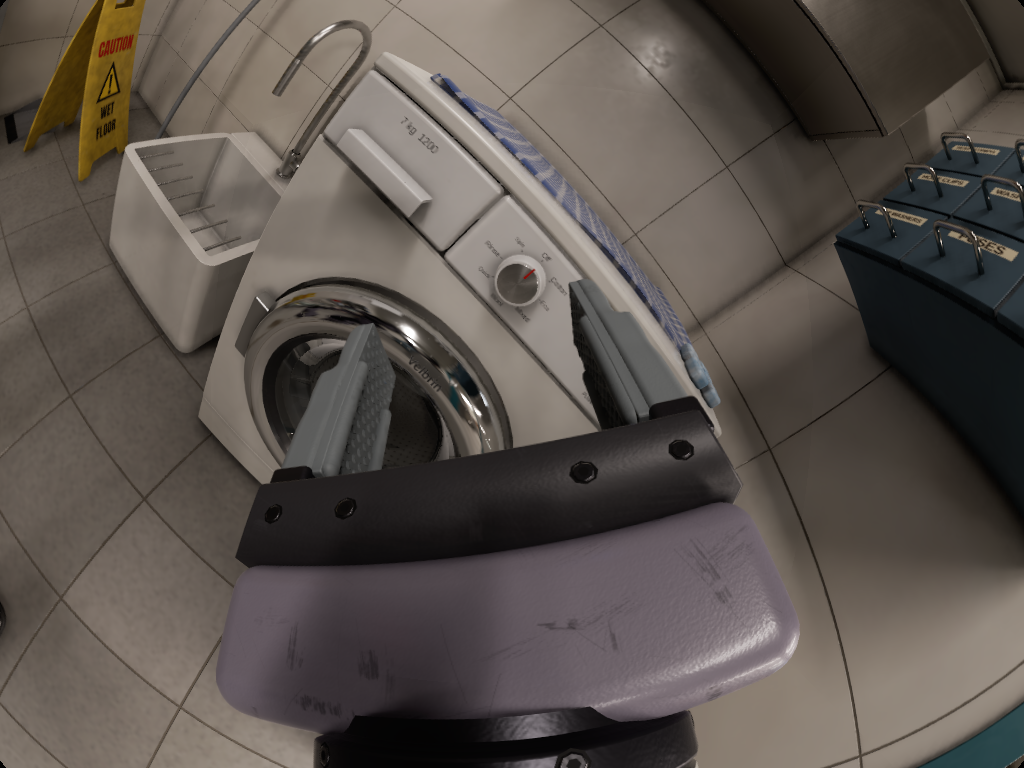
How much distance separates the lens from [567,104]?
2.380 feet

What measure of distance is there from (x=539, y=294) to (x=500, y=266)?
0.05 metres

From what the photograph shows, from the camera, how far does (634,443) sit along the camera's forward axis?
0.07 meters

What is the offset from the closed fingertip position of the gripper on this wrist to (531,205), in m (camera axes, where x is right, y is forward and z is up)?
(0.033, 0.195, 0.153)

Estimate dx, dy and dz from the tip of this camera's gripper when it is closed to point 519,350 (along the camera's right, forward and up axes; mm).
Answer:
(23, 280, 17)

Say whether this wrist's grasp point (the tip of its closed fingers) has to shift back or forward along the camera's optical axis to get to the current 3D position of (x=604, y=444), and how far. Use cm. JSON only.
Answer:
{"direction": "back", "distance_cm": 8.6}

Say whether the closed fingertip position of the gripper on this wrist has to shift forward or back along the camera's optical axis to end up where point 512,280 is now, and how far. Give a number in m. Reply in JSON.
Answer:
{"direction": "forward", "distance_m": 0.215}

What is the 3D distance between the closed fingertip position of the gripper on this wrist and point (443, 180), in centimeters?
27.4

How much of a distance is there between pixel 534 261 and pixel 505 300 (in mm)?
49

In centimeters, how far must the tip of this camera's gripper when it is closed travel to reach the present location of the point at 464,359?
28.6

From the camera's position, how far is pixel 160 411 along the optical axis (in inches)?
24.14

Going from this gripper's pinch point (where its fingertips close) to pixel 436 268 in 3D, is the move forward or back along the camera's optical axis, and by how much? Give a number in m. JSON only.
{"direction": "forward", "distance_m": 0.249}

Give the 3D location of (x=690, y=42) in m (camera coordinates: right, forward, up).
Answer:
(0.418, 0.572, 0.799)

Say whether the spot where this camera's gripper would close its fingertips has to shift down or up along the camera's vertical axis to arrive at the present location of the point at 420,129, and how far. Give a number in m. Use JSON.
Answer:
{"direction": "up", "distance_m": 0.236}

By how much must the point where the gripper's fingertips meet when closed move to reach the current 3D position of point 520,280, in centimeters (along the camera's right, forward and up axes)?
(2.3, 21.3, 8.0)

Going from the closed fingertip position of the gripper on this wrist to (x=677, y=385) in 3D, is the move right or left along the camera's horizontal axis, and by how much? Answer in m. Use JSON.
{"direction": "right", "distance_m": 0.055}

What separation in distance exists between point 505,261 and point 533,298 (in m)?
0.05

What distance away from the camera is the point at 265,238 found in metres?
0.42

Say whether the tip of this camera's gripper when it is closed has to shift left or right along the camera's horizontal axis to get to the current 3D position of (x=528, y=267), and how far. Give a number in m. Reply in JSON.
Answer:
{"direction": "right", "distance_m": 0.030}

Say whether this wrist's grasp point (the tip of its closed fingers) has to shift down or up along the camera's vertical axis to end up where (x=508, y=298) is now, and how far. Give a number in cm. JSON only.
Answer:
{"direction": "up", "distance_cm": 6.4}
